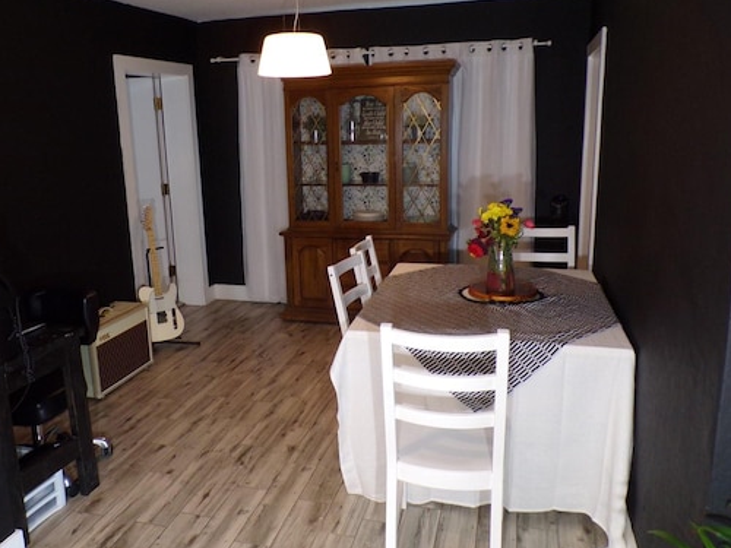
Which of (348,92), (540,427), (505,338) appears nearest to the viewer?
(505,338)

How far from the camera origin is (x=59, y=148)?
365 cm

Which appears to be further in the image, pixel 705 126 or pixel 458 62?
pixel 458 62

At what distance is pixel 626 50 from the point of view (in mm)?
2788

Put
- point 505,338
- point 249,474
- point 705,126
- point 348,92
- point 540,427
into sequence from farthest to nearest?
point 348,92
point 249,474
point 540,427
point 505,338
point 705,126

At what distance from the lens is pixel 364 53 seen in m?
4.76

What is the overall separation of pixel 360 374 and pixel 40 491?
1.40m

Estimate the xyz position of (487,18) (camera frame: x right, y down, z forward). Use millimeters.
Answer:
(891, -1876, 4556)

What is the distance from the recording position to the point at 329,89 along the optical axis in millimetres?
4591

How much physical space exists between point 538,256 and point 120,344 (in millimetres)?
2598

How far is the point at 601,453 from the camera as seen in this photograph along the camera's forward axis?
93.7 inches

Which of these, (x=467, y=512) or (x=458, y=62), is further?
(x=458, y=62)

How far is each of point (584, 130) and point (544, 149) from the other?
11.9 inches

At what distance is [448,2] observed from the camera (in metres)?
4.55

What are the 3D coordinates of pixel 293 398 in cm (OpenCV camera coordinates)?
(-43, 72, 365)

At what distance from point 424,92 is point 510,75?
64 centimetres

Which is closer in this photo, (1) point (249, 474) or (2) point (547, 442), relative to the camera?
(2) point (547, 442)

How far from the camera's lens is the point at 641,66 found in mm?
2443

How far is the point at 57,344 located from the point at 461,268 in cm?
211

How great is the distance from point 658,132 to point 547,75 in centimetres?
267

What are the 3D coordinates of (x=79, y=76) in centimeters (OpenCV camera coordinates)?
(-182, -125, 381)

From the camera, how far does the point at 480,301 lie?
2.88 meters

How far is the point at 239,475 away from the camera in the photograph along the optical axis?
288 cm
